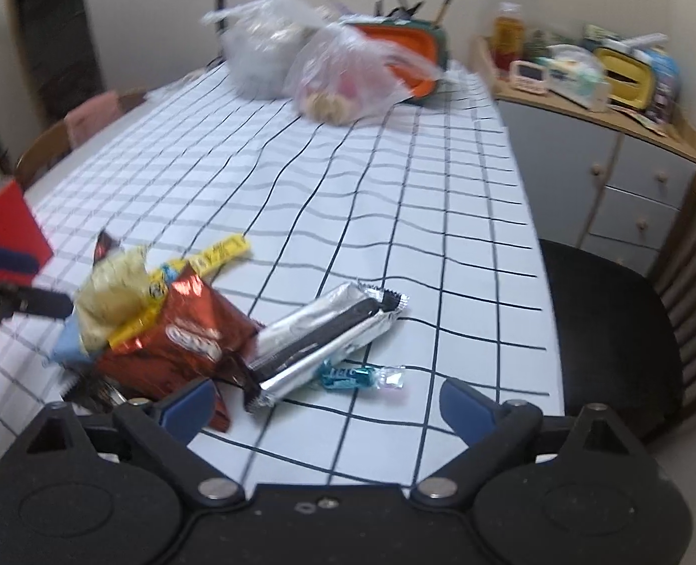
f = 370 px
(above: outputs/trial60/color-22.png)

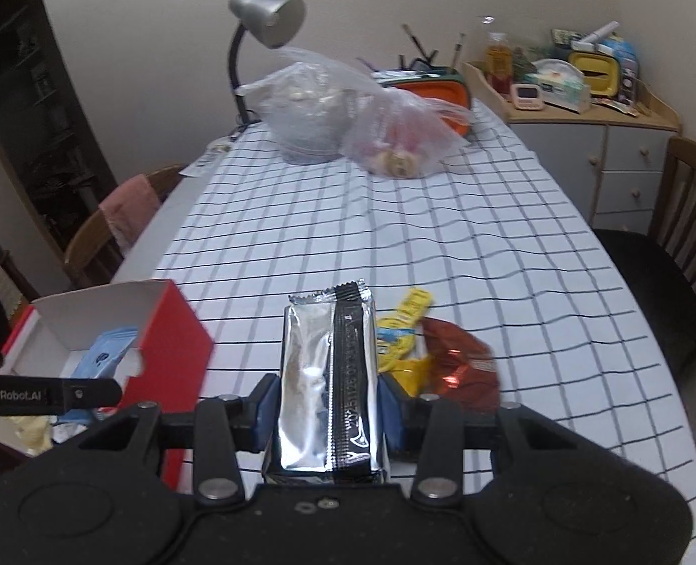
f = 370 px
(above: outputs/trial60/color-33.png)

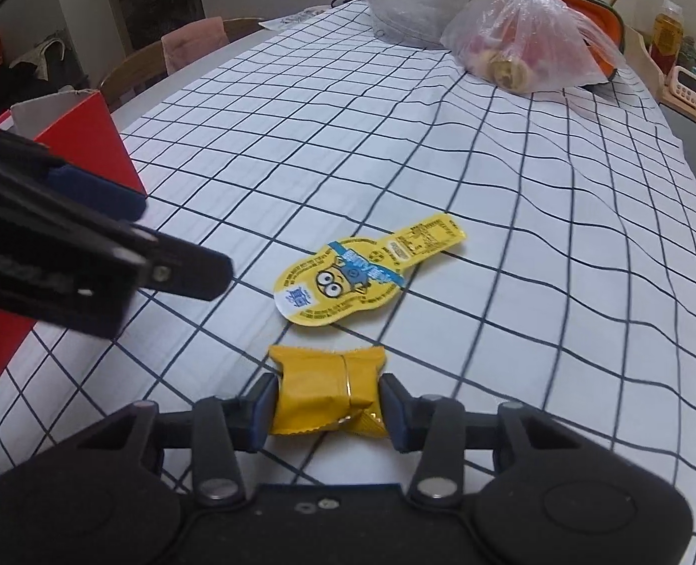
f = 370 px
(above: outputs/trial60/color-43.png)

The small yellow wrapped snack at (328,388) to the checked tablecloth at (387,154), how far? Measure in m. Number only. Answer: 0.222
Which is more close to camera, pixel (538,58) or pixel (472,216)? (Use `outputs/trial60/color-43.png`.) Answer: pixel (472,216)
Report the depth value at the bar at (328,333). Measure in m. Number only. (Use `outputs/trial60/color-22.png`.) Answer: 0.228
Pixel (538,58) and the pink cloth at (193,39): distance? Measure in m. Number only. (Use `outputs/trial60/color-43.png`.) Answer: 0.714
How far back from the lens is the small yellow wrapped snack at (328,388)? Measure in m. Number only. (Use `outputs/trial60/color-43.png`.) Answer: 0.133
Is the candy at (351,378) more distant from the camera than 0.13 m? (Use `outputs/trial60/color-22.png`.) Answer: yes
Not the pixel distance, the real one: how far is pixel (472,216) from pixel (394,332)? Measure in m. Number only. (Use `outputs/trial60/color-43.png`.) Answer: 0.107
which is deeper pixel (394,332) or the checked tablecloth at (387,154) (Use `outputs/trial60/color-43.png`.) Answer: checked tablecloth at (387,154)
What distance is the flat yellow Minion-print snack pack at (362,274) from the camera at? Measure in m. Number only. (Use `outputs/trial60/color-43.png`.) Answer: 0.205
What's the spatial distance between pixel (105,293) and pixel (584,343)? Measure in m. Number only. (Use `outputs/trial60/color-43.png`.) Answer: 0.218
